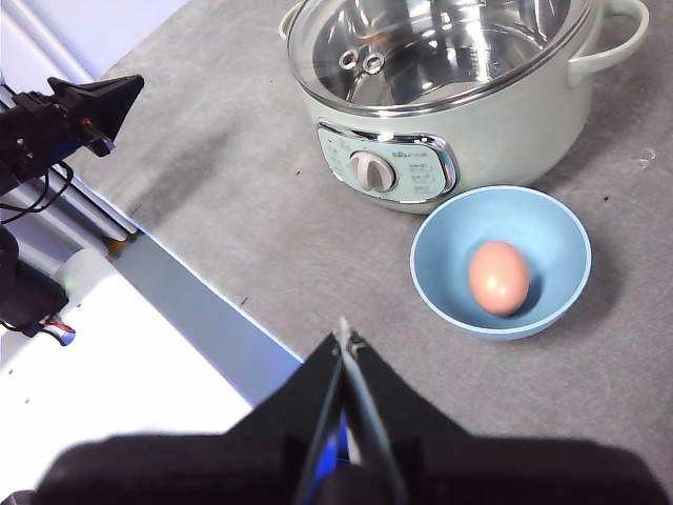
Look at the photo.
Of the brown egg and the lid, which lies nearer to the camera?
=> brown egg
To pick up the brown egg, how wide is it across in metres?
=> 0.043
Give the 3D distance separating the plate near x=431, y=253 and the brown egg near x=498, y=277. I need it in metres.
=> 0.054
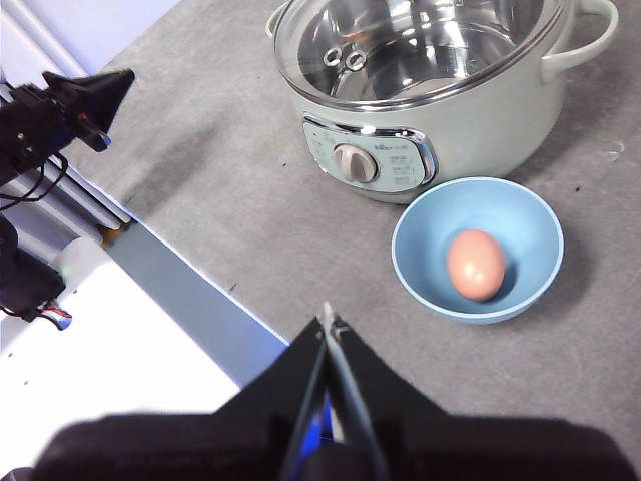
Of the plate and the table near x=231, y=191, which lies nearer to the camera?
=> plate
To pick up the egg, how wide is it across in metres?
=> 0.043
Give the 3D distance separating the egg near x=476, y=263 and the plate near x=421, y=265. I need it in metres.
=> 0.046
